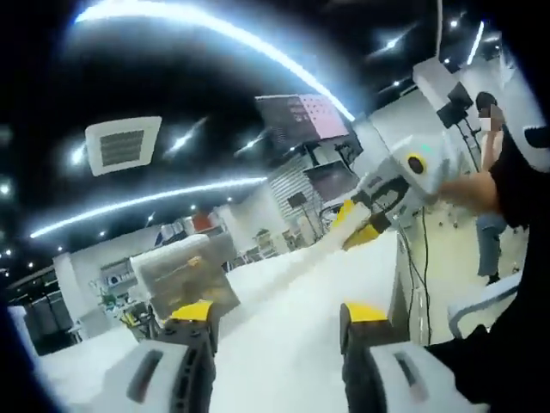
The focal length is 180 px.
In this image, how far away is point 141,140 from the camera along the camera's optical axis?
1.53m

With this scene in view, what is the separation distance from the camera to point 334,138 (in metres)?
1.02

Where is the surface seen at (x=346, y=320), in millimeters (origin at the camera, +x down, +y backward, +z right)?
(58, -86, 39)

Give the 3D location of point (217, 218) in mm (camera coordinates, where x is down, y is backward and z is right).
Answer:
(9, -5787, -2022)

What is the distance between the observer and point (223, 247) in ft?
1.30

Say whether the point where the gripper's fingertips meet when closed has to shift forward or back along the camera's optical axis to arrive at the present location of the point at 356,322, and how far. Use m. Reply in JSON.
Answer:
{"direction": "back", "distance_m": 0.046}

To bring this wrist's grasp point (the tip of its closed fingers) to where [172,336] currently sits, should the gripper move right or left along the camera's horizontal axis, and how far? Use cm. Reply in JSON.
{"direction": "left", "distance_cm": 4.9}

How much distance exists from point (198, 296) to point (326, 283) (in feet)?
1.05

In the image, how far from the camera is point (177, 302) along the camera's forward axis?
351 mm

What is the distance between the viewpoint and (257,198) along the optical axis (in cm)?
585.9

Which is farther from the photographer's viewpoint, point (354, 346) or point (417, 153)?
point (417, 153)

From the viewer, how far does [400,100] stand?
10.072 ft

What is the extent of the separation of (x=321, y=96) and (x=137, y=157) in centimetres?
224.1

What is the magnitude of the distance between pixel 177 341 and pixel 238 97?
288.0 cm

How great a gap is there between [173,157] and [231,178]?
211.6cm

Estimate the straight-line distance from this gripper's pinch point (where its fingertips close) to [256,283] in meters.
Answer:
0.59

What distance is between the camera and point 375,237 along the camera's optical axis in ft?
0.64

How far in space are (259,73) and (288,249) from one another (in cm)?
375.7

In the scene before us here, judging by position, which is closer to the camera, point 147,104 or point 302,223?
point 147,104

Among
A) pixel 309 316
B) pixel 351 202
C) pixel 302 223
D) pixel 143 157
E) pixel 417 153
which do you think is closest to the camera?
pixel 417 153

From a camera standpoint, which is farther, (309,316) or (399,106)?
(399,106)

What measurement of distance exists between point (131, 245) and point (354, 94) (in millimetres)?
6824

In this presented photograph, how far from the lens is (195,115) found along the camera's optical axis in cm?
213.8

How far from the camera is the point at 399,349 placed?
0.04 metres

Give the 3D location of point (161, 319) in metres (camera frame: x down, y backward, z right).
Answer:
(0.236, -0.306, -0.271)

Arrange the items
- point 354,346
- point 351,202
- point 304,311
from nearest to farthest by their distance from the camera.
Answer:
point 354,346 → point 351,202 → point 304,311

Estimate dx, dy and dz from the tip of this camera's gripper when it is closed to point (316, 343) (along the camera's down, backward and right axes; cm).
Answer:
(12.1, -7.5, 5.4)
